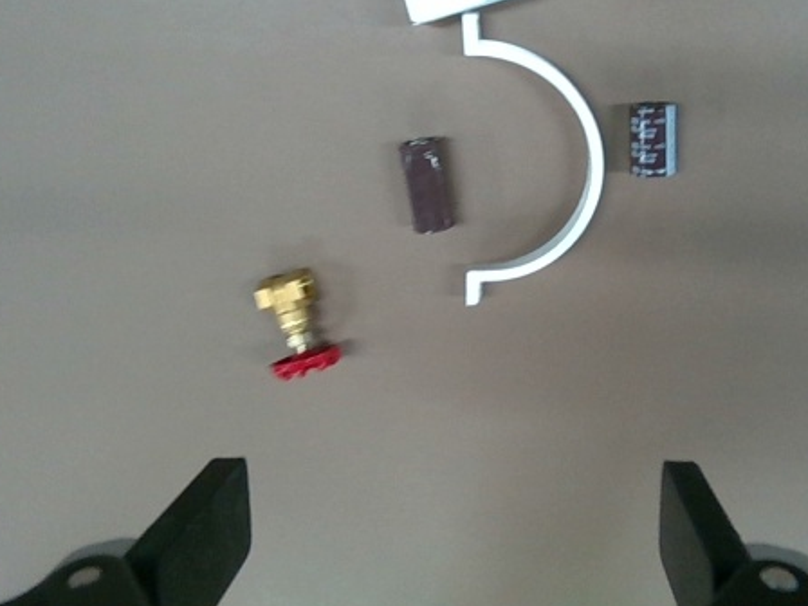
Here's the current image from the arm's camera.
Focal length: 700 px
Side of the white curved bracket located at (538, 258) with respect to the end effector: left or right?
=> That's right.
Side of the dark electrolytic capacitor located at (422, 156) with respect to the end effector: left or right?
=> That's left.
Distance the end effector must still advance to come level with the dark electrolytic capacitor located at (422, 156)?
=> The dark electrolytic capacitor located at (422, 156) is 30.9 cm ahead.
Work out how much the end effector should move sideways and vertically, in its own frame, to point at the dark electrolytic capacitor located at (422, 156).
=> The in-plane displacement from the gripper axis to the dark electrolytic capacitor located at (422, 156) amounts to 4.0 cm to the left and 8.8 cm up.
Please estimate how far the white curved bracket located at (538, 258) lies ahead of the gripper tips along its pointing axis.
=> Something like 32.2 cm.
